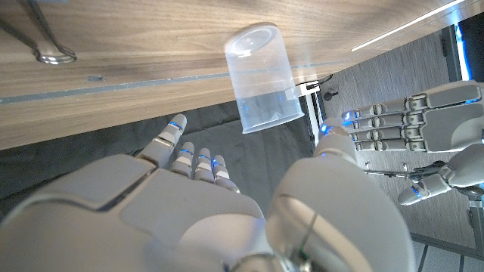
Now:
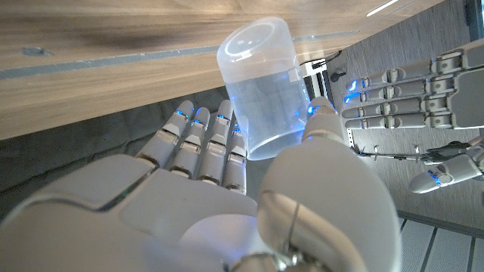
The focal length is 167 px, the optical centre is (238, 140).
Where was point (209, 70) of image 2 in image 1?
[217, 90]
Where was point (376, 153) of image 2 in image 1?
[368, 169]
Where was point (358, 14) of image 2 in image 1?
[345, 49]
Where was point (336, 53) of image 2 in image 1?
[328, 76]
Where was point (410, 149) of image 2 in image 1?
[399, 167]
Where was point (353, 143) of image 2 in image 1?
hidden
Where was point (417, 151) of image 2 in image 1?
[405, 169]
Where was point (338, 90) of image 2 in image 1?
[331, 108]
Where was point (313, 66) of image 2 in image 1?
[307, 87]
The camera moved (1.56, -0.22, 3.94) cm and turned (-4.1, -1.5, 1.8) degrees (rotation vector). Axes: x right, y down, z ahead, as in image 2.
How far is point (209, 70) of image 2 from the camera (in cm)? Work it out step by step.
In image 1: (217, 90)
Lens distortion: small, but non-square pixels can throw off triangulation
Depth by eye ~ 33.5 cm
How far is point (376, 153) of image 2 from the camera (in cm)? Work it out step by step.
In image 1: (368, 169)
Lens distortion: small
Corrected for the turn = (368, 169) rotated by (4.1, 1.5, -1.8) degrees = (375, 153)
Parallax in x = 375 - 376 = -1 px, too small to triangulate
Depth by eye ~ 156.7 cm
